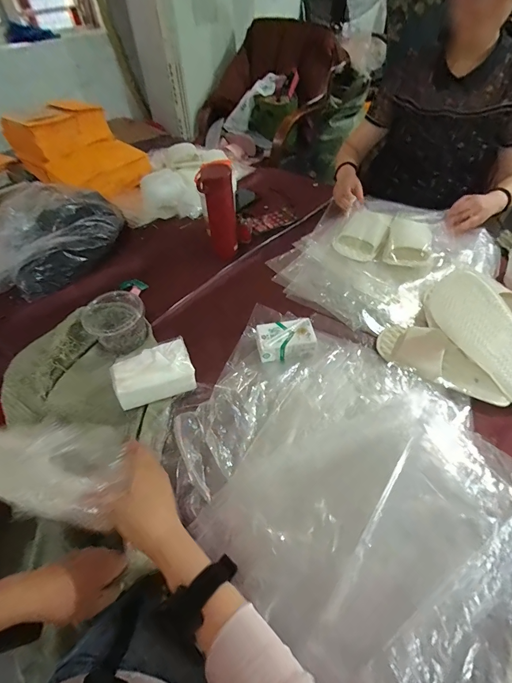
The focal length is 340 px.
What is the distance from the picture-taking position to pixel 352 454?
1.635ft

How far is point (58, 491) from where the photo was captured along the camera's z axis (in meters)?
0.46

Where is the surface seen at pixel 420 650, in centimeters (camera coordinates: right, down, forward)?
(17.1, 32.1, 35.8)

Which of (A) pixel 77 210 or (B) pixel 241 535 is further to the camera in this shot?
(A) pixel 77 210

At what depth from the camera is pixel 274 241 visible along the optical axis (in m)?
0.89

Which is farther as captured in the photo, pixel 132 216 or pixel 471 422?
pixel 132 216

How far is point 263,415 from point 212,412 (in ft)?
0.27

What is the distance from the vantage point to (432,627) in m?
0.37

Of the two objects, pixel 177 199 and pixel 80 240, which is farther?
pixel 177 199

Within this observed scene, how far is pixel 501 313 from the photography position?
575 mm

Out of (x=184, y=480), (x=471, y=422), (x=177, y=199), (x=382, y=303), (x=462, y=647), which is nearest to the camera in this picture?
(x=462, y=647)

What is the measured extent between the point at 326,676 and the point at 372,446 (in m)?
0.26

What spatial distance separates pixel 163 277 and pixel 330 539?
0.65 meters

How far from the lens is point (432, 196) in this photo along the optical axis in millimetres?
997

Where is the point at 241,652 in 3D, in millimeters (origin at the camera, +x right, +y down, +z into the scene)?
(-12, 259, 287)

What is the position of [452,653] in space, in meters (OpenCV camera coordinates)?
(0.207, 0.329, 0.364)

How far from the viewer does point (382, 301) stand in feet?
2.38

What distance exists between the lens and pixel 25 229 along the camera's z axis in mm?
725

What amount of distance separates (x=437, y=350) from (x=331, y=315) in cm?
20.8

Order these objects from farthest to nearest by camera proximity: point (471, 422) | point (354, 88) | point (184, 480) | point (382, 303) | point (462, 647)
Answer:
point (354, 88)
point (382, 303)
point (471, 422)
point (184, 480)
point (462, 647)

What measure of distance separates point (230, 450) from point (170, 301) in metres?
0.41

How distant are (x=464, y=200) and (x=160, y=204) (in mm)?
836

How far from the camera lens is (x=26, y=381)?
0.63 m
